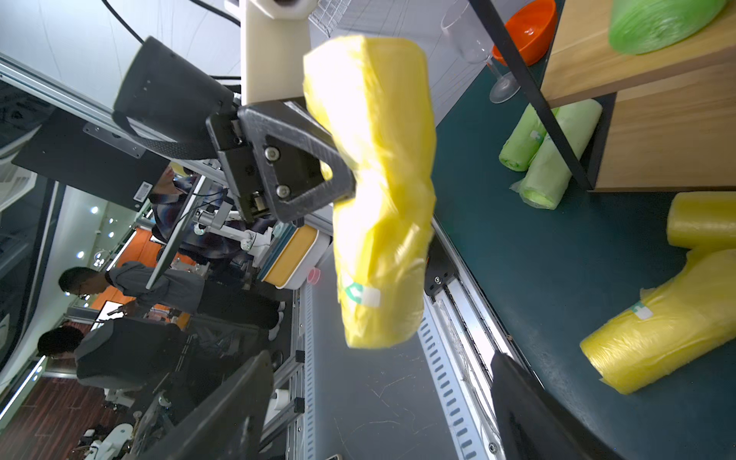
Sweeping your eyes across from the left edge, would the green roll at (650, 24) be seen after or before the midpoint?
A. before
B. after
B. after
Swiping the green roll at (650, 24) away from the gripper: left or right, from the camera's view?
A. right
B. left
A. right
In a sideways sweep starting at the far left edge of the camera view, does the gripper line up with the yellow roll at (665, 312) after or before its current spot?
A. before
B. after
B. after
